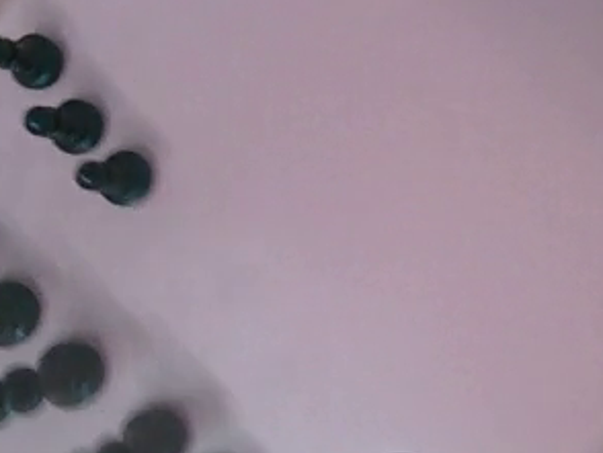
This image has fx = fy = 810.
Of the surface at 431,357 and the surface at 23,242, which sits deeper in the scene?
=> the surface at 23,242
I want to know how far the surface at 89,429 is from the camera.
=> around 9 in
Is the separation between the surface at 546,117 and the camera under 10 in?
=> yes
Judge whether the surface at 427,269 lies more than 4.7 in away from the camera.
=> yes
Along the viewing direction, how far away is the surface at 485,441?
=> around 8 in
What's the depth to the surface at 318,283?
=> around 9 in
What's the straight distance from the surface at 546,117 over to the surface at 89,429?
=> around 6 in
